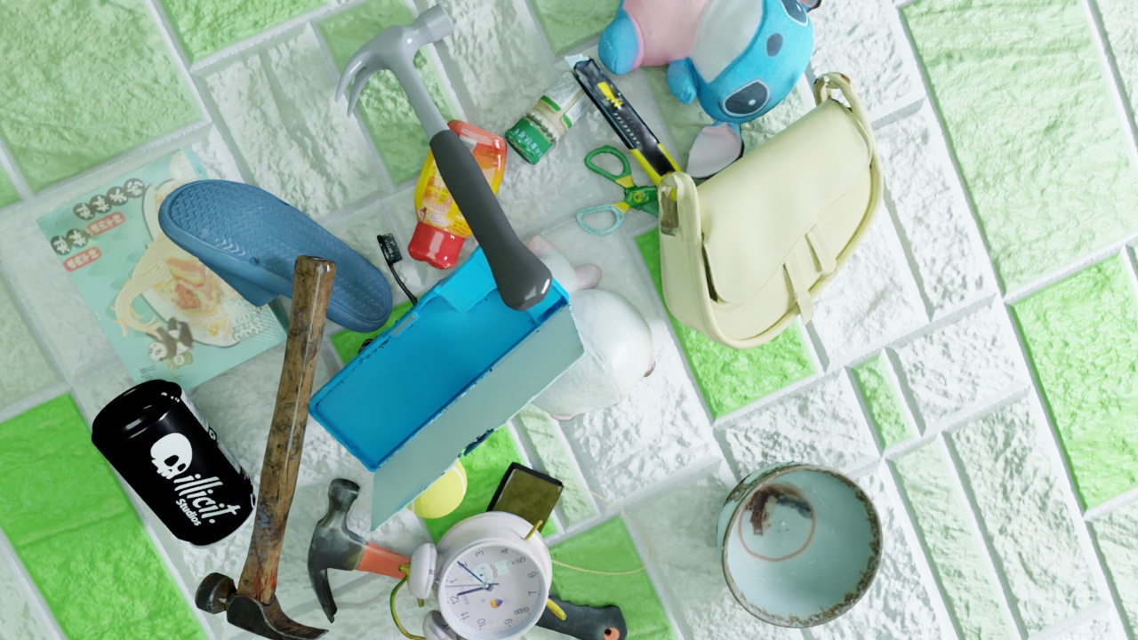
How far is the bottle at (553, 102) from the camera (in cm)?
76.4
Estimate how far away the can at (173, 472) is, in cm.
72.6
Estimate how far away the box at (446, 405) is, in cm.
68.6
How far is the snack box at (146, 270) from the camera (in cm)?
74.4
